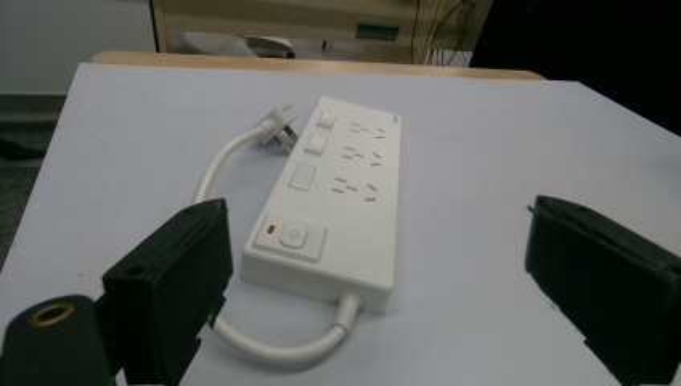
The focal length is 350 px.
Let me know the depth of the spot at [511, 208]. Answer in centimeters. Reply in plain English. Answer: 31.0 centimetres, roughly.
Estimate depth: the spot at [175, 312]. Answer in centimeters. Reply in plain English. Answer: About 6.7 centimetres from the camera.
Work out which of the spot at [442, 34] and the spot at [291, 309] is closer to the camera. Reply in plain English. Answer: The spot at [291, 309], I think.
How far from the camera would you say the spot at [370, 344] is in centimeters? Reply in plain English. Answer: Estimated at 18.7 centimetres.
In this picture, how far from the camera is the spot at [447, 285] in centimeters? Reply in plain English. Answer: 22.9 centimetres from the camera.
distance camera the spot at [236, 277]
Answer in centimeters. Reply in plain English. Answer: I'd say 20.4 centimetres.
